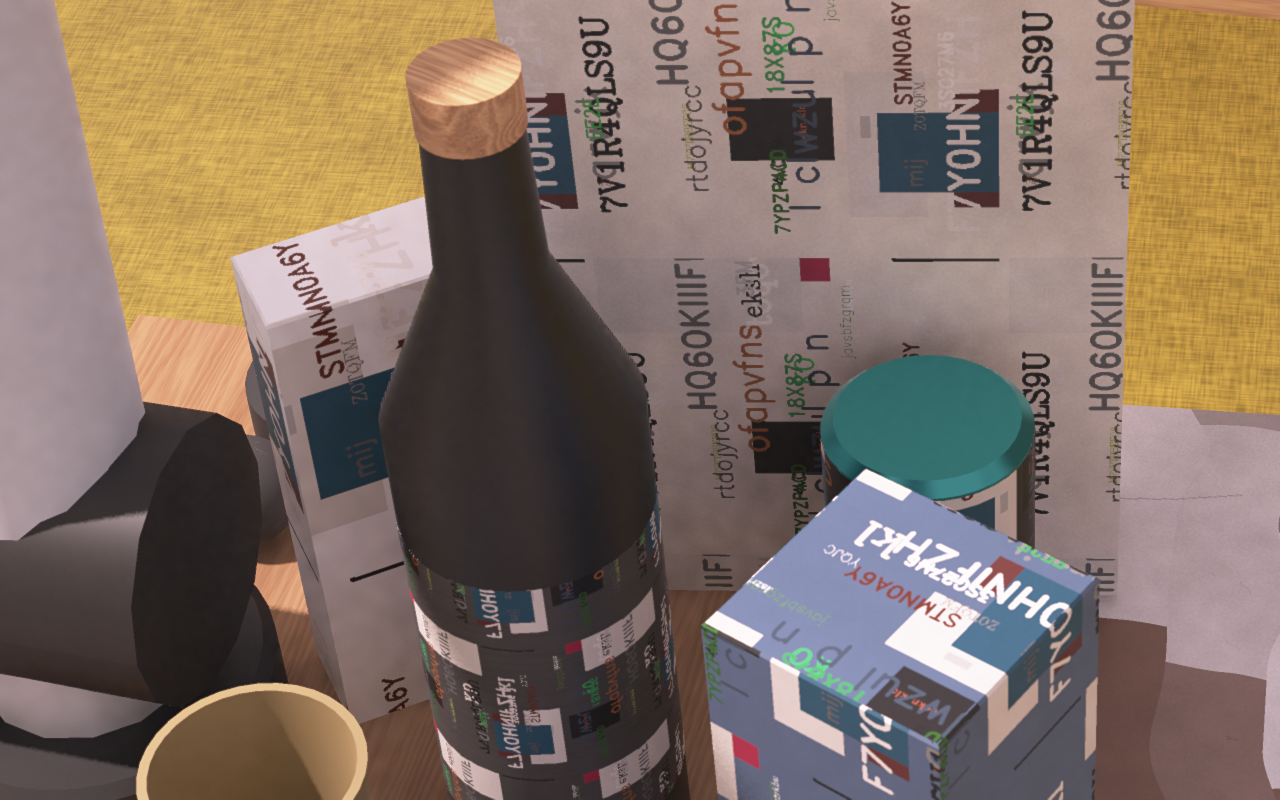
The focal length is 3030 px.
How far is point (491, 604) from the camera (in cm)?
85.6
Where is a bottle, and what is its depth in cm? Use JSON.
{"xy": [524, 479], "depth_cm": 82.5}
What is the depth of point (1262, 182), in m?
2.20
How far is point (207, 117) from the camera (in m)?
2.37
